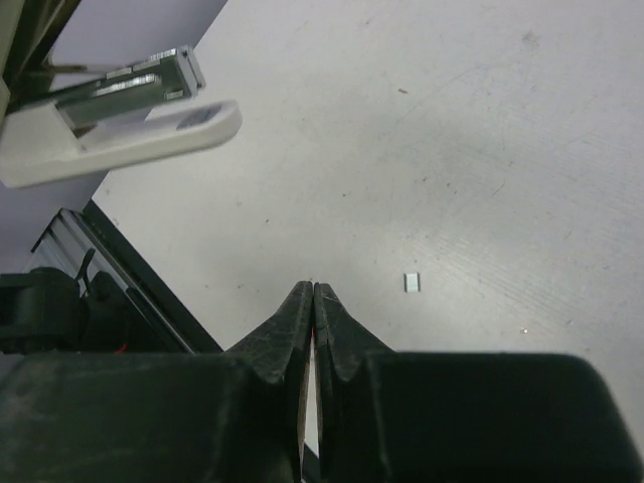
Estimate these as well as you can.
Depth comparison of the spot at (462,219) and the spot at (327,308): the farther is the spot at (462,219).
distance from the spot at (275,329) to the spot at (99,293) is roughly 525 mm
The spot at (368,91) lies at a distance from the spot at (462,229) of about 202 mm.
distance from the spot at (462,219) to the spot at (639,120) is roughly 157 mm
Relative to the camera, the spot at (639,120) sits at a depth of 317 mm.
The front-to-back separation from the spot at (462,229) back to the spot at (99,293) is 177 mm.
The distance between the lens and the spot at (275,329) is 95 mm.
